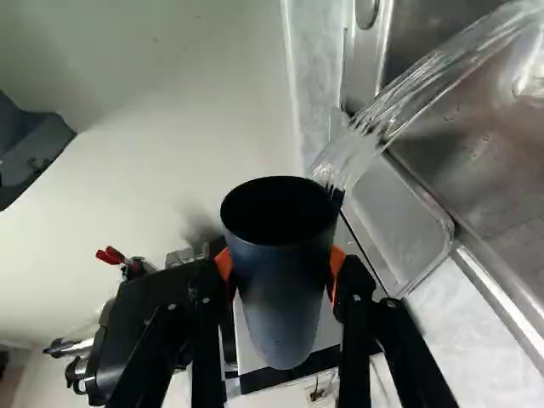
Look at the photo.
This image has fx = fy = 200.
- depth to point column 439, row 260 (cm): 24
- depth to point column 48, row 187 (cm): 45
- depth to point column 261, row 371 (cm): 33
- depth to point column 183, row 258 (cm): 58
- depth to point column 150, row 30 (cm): 31
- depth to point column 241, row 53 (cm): 36
